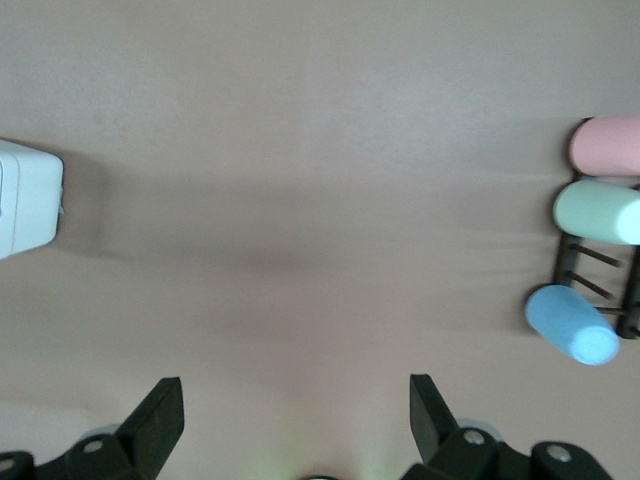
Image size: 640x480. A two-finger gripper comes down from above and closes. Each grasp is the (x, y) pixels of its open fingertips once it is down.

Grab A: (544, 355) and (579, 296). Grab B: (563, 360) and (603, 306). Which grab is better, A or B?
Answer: B

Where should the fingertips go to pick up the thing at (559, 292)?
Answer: [[570, 363], [602, 303]]

